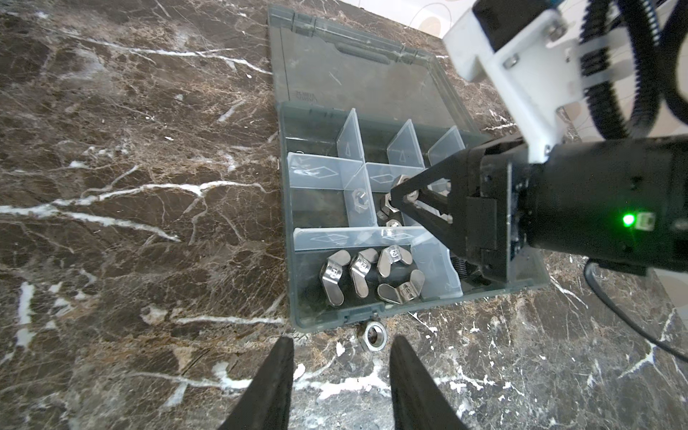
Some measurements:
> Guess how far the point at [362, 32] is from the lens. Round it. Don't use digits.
forty centimetres
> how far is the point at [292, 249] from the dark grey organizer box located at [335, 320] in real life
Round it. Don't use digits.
six centimetres
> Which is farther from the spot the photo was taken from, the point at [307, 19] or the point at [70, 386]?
the point at [307, 19]
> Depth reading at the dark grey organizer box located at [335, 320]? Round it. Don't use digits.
eighteen centimetres
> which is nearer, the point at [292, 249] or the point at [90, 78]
the point at [292, 249]
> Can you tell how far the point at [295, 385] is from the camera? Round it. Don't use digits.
twenty centimetres
